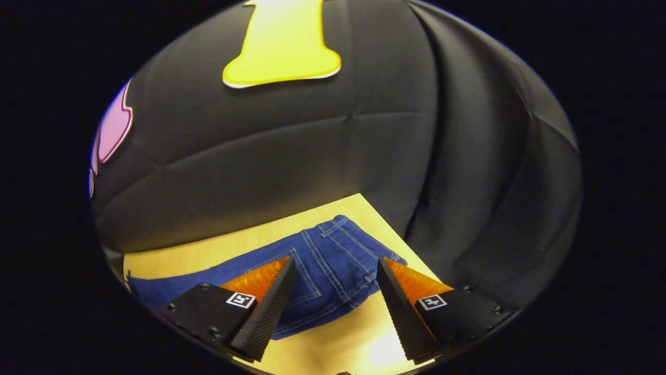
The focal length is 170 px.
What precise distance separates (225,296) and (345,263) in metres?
0.19

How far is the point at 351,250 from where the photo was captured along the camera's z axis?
247mm

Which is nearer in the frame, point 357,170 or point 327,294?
point 327,294

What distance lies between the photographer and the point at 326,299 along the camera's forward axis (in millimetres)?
185

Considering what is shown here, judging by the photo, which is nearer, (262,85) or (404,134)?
(262,85)

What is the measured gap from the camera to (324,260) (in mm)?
241

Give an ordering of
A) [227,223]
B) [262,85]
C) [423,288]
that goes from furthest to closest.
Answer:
[227,223]
[262,85]
[423,288]

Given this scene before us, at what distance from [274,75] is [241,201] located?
24.3cm

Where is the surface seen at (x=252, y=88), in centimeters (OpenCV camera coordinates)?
(-10.3, -14.6, 15.4)

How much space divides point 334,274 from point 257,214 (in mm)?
207

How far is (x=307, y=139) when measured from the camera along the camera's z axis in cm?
24.6

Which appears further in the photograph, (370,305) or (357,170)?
(357,170)

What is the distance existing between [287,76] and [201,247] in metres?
0.48

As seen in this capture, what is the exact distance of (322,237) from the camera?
283mm

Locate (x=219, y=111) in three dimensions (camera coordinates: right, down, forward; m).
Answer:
(-0.146, -0.116, 0.152)

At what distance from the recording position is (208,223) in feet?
0.89

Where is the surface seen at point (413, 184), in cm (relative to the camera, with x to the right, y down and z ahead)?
(24.4, -2.4, 47.0)

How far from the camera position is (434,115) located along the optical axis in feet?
1.05

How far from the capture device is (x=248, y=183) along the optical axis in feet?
0.83

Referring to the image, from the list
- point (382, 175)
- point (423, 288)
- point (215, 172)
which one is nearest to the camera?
point (423, 288)

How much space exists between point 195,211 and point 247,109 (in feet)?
0.75

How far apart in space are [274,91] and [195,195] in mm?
224

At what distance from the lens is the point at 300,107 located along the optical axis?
7.97 inches
